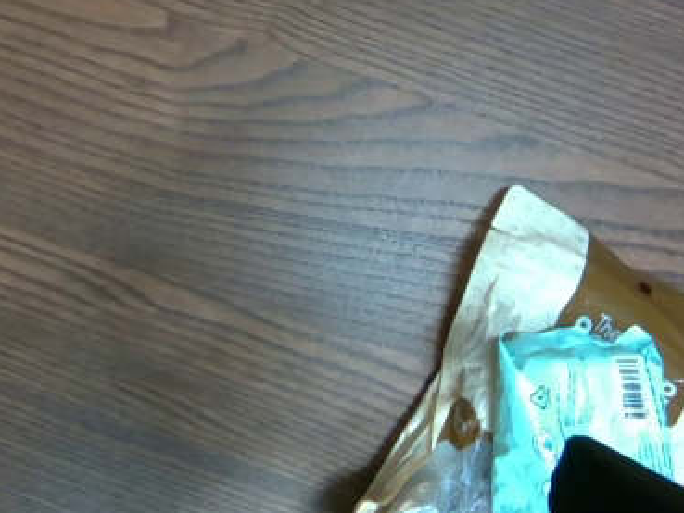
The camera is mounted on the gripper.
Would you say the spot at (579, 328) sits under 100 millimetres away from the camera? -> no
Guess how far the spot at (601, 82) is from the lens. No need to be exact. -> approximately 309 millimetres
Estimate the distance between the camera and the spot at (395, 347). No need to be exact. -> approximately 294 millimetres
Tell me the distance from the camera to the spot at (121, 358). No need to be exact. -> approximately 276 millimetres
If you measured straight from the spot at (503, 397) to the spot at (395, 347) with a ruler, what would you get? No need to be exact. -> approximately 60 millimetres
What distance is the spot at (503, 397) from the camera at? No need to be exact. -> approximately 250 millimetres
